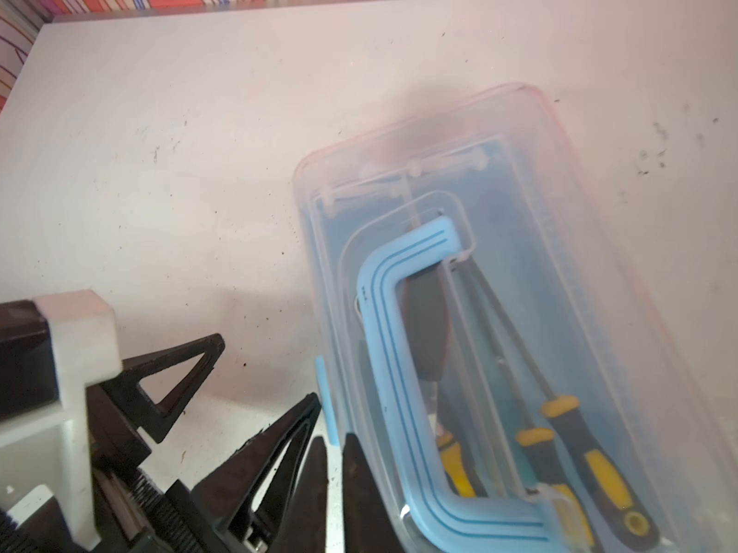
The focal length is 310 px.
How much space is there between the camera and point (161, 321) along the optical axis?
290mm

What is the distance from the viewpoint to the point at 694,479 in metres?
0.23

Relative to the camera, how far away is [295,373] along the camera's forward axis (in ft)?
0.87

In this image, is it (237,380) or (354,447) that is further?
(237,380)

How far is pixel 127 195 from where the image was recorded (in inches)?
13.12

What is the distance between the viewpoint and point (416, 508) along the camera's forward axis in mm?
128

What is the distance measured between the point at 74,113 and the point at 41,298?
45.1 centimetres

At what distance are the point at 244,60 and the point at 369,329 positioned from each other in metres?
0.38

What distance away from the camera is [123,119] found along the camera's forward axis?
1.193ft

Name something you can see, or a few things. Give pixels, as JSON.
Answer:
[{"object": "clear lid", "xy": [576, 287]}]

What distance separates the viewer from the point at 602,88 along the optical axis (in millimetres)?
307

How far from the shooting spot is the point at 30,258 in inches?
12.82

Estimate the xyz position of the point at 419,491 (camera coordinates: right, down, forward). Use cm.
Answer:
(2.0, 8.3, 13.1)

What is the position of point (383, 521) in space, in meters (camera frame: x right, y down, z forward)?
(0.002, 0.046, 0.063)

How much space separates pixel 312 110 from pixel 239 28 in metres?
0.17

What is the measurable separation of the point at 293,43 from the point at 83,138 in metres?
0.30

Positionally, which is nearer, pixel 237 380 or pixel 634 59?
pixel 237 380

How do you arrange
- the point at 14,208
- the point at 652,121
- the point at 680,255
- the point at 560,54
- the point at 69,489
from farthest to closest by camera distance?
the point at 14,208
the point at 560,54
the point at 652,121
the point at 680,255
the point at 69,489
